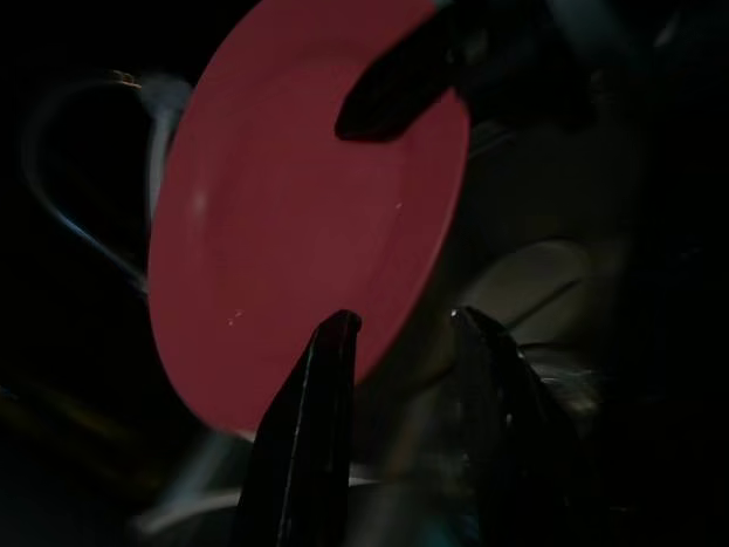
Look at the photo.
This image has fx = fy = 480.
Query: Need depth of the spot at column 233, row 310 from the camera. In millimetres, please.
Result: approx. 259mm
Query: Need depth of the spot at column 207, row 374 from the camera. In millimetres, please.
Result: approx. 239mm
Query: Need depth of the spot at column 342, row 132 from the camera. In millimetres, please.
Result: approx. 210mm
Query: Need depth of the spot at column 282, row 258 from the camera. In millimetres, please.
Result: approx. 244mm
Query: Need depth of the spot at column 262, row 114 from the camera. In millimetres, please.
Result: approx. 269mm
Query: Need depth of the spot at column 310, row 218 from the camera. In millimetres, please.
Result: approx. 235mm
